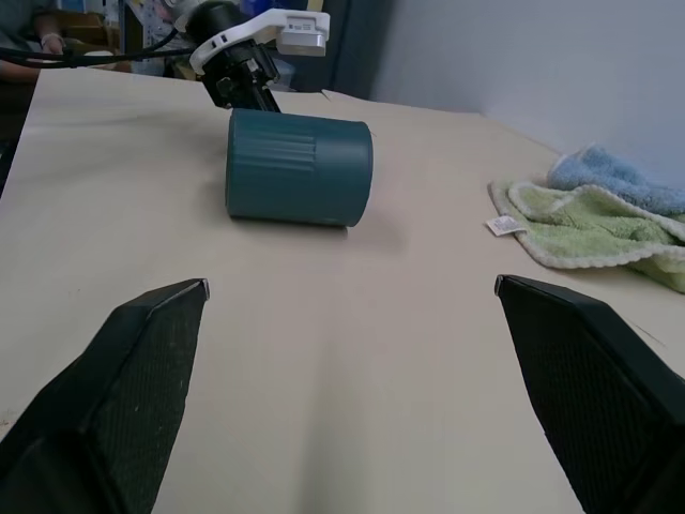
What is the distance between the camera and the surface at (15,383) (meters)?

The depth is 0.172 m.

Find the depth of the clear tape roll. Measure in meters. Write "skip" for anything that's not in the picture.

skip

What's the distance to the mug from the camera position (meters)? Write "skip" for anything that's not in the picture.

Approximately 0.281 m.

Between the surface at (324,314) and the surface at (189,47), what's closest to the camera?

The surface at (324,314), by the look of it.

